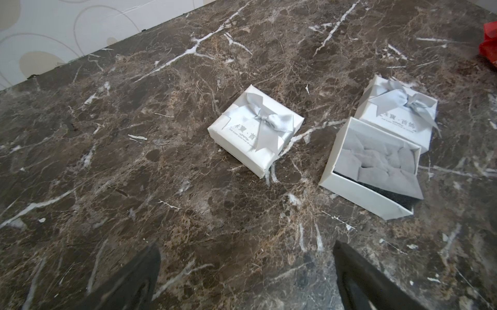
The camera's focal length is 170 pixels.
Operator: What is the grey bow at (275, 123)'s position relative to the fingertips, in the tool frame (inches)? Format: JSON Use signs: + is right and down and forward.
Robot: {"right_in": 1.1, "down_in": -1.3, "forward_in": 4.3}
